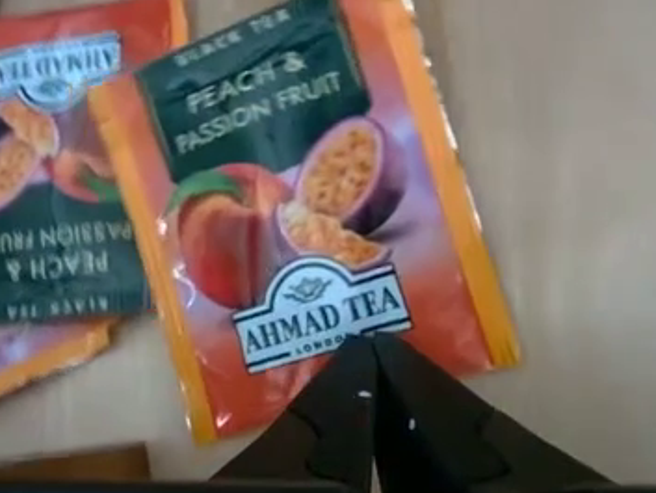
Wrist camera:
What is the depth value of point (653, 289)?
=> approx. 10.3 cm
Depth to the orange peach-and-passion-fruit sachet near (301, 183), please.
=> approx. 11.7 cm
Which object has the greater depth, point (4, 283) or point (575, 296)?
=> point (4, 283)
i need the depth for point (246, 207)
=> approx. 11.9 cm
